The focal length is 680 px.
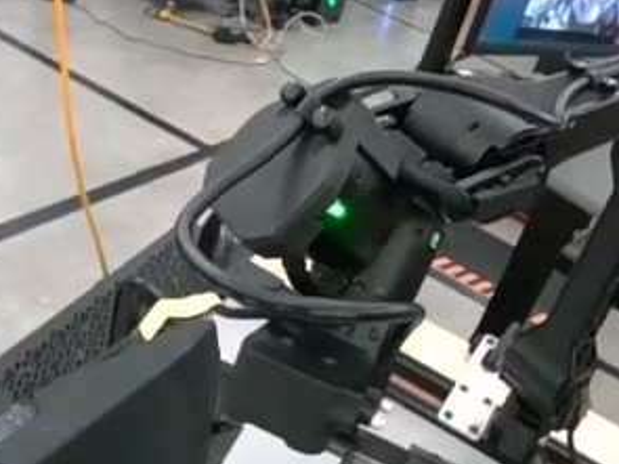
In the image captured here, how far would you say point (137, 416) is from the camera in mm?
83

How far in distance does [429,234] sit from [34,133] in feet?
8.691

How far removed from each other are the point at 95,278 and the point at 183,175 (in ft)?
2.494

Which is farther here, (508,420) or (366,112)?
(508,420)

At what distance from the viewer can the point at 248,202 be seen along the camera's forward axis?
27.8cm

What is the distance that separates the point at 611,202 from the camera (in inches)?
21.30

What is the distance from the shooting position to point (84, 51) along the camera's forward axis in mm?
3480

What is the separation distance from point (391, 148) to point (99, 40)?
3.626 meters

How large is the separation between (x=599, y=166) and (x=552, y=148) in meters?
0.876

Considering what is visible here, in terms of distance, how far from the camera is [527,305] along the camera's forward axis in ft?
3.721

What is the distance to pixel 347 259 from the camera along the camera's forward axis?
0.315 m

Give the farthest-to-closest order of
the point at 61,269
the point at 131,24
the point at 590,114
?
the point at 131,24 > the point at 61,269 > the point at 590,114

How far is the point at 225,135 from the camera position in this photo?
313.4 centimetres

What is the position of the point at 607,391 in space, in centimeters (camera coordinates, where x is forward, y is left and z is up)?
(226.1, -104.4, -56.0)

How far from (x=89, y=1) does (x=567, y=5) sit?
3430 mm

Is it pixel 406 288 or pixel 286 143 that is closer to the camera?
pixel 286 143

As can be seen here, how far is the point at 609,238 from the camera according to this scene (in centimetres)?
55.1

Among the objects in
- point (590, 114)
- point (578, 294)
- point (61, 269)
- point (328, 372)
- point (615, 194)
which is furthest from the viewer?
point (61, 269)

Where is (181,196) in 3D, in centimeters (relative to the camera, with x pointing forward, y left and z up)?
(261.2, 46.6, 13.1)

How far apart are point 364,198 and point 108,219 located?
2.182 m

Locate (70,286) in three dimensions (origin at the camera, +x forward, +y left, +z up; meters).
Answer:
(2.040, 0.676, -0.158)

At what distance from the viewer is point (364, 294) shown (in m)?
0.318

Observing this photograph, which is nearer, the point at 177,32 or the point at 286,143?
the point at 286,143
